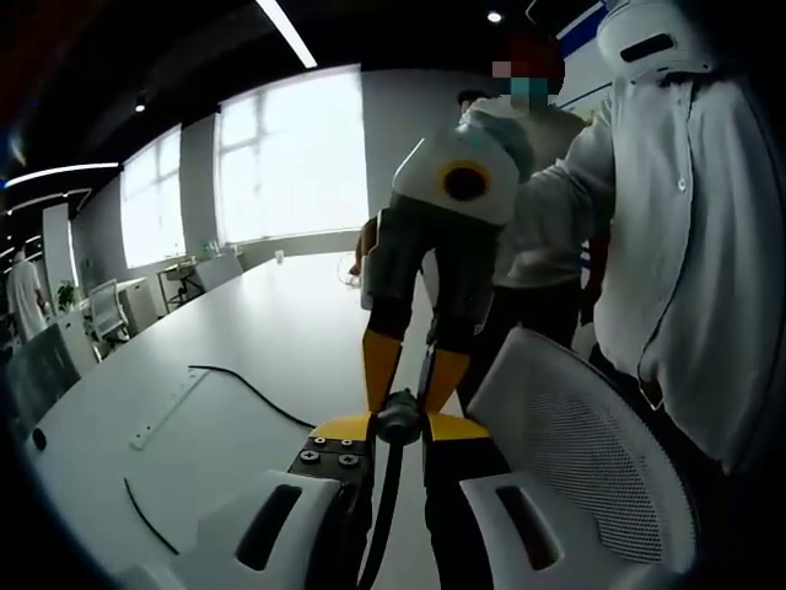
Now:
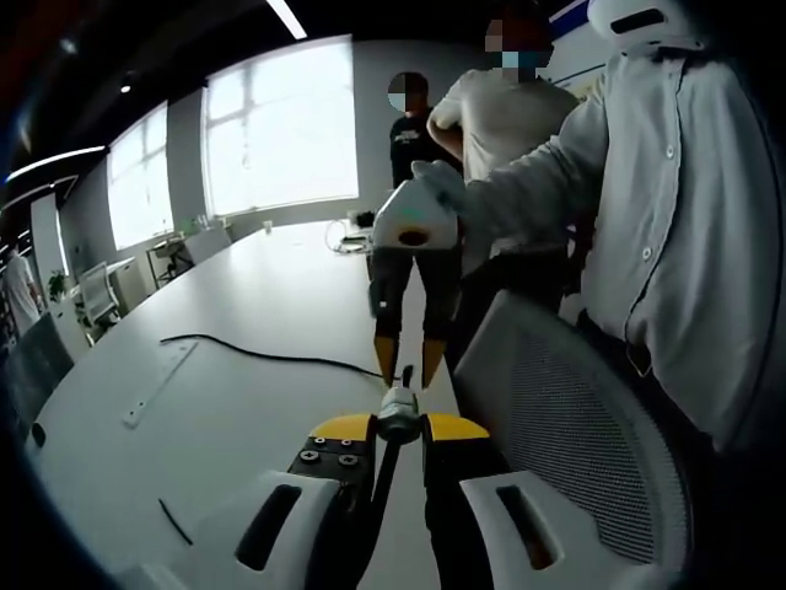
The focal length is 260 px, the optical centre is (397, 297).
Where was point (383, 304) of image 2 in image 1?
moved
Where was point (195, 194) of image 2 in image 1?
[208, 220]
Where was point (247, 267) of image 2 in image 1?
[258, 297]
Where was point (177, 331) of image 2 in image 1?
[186, 358]
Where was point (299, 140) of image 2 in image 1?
[310, 171]
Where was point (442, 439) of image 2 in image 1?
on the gripper
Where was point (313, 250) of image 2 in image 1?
[325, 282]
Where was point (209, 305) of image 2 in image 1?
[219, 333]
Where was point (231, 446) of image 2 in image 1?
[239, 476]
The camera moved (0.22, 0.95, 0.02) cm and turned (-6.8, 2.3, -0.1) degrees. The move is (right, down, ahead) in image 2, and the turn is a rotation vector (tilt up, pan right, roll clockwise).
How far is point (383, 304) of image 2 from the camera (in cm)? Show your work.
In image 1: it moved, so can't triangulate
Estimated depth ≈ 24.6 cm
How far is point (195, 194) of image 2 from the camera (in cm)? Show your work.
In image 1: (208, 220)
Lens distortion: too large to triangulate
Estimated depth ≈ 208.5 cm
